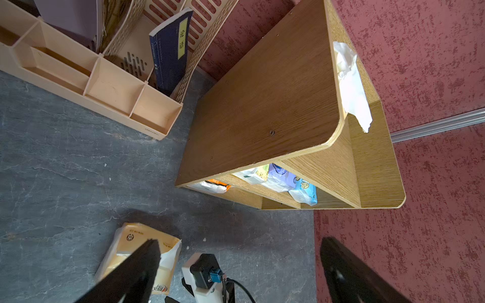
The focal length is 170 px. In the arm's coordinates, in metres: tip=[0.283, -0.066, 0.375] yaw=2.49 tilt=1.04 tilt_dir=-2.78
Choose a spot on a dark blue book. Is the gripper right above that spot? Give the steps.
Dark blue book: pixel (169, 36)
Where the gripper would land: (127, 226)
Error right in the picture ~ -0.011 m (as if seen from straight overhead; perspective puts the point's pixel right of the landing spot)
Error up in the picture ~ 0.343 m
Picture right, in the arm's axes = (cos(yaw), sin(yaw)) = (cos(2.49), sin(2.49)) = (-0.795, 0.606)
Picture up, in the arm's axes = (-sin(yaw), cos(yaw)) = (-0.606, -0.795)
Move = error right * picture right + error up * picture up = -0.011 * (-0.795, 0.606) + 0.343 * (-0.606, -0.795) = (-0.199, -0.279) m
Target = tip + move = (0.283, -0.066) + (-0.199, -0.279) = (0.084, -0.345) m
Length of the move = sqrt((-0.199)**2 + (-0.279)**2) = 0.343 m
Lined up (within 0.02 m)? 0.343 >= 0.02, so no
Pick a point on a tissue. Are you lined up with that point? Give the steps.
Tissue: pixel (352, 95)
Where the gripper would land: (127, 226)
Error right in the picture ~ 0.228 m
Error up in the picture ~ 0.192 m
Picture right, in the arm's axes = (cos(yaw), sin(yaw)) = (cos(2.49), sin(2.49)) = (-0.795, 0.606)
Picture up, in the arm's axes = (-sin(yaw), cos(yaw)) = (-0.606, -0.795)
Move = error right * picture right + error up * picture up = 0.228 * (-0.795, 0.606) + 0.192 * (-0.606, -0.795) = (-0.298, -0.014) m
Target = tip + move = (0.283, -0.066) + (-0.298, -0.014) = (-0.015, -0.080) m
Length of the move = sqrt((-0.298)**2 + (-0.014)**2) = 0.298 m
Lined up (within 0.02 m)? 0.298 >= 0.02, so no
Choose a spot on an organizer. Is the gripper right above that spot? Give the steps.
Organizer: pixel (106, 81)
Where the gripper would land: (127, 226)
Error right in the picture ~ -0.089 m
Error up in the picture ~ 0.264 m
Picture right, in the arm's axes = (cos(yaw), sin(yaw)) = (cos(2.49), sin(2.49)) = (-0.795, 0.606)
Picture up, in the arm's axes = (-sin(yaw), cos(yaw)) = (-0.606, -0.795)
Move = error right * picture right + error up * picture up = -0.089 * (-0.795, 0.606) + 0.264 * (-0.606, -0.795) = (-0.089, -0.264) m
Target = tip + move = (0.283, -0.066) + (-0.089, -0.264) = (0.194, -0.330) m
Length of the move = sqrt((-0.089)**2 + (-0.264)**2) = 0.279 m
Lined up (within 0.02 m)? 0.279 >= 0.02, so no
